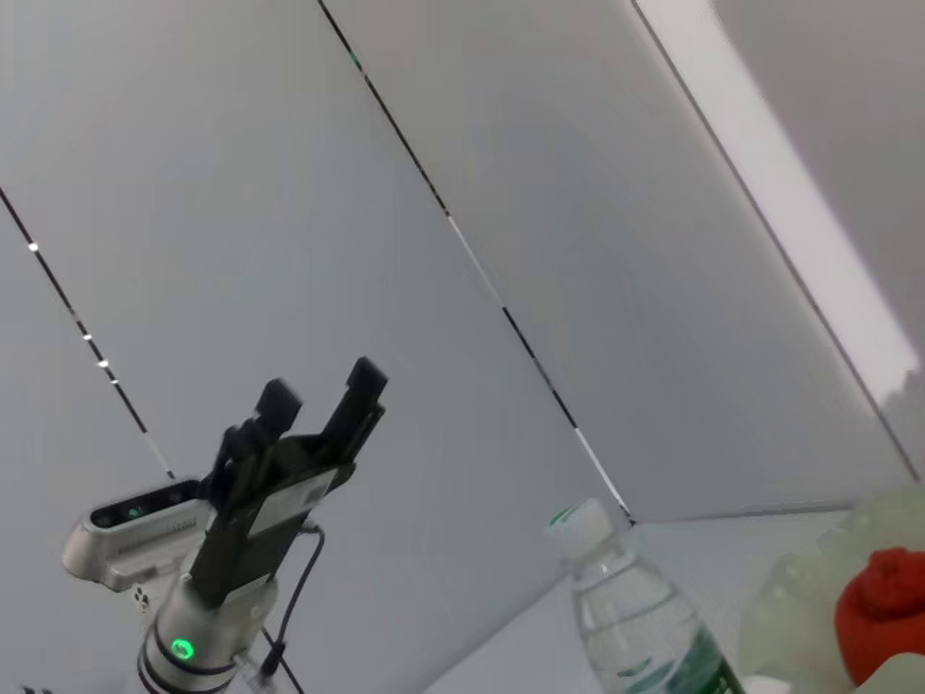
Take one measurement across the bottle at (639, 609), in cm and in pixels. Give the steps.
Actual size ~ 5.3 cm
Edges: (583, 642), (675, 588)
Size in pixels = sqrt((675 - 583)**2 + (642 - 588)**2) = 107 px
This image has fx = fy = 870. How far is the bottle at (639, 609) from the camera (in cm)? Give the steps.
Distance = focal length * actual size / size in pixels = 870 * 5.3 / 107 = 43.1 cm
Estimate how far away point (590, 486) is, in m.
1.042
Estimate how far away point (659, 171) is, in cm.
71.5
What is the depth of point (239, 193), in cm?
95.0
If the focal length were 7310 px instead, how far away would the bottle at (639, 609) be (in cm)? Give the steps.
Distance = focal length * actual size / size in pixels = 7310 * 5.3 / 107 = 362.1 cm
